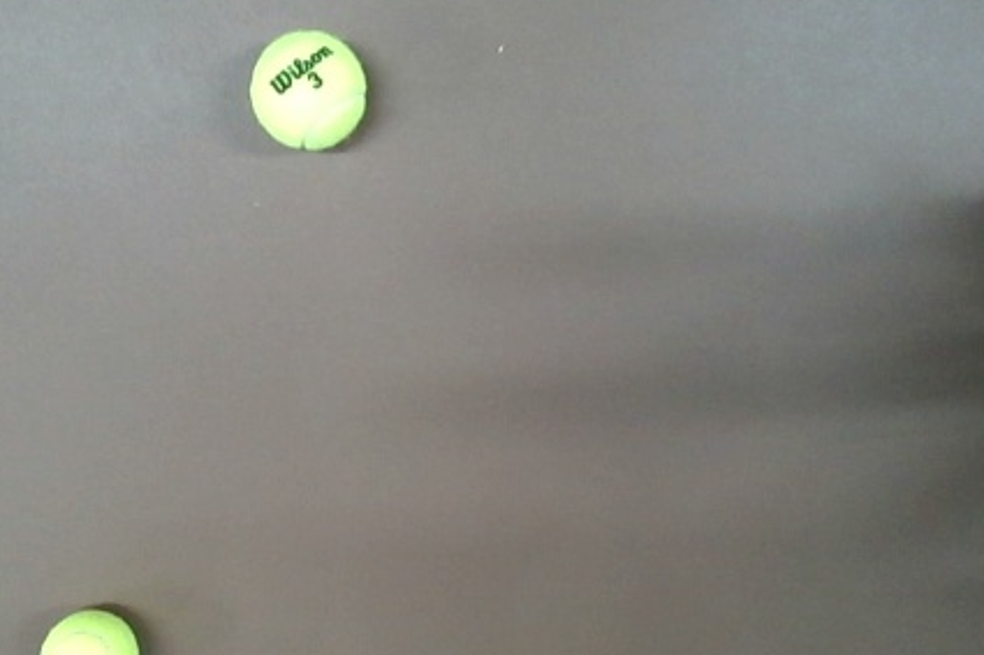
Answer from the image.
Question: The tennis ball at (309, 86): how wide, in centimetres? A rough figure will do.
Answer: It's about 7cm across.

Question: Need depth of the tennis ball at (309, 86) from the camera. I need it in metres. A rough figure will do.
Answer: Depth: 0.51m.

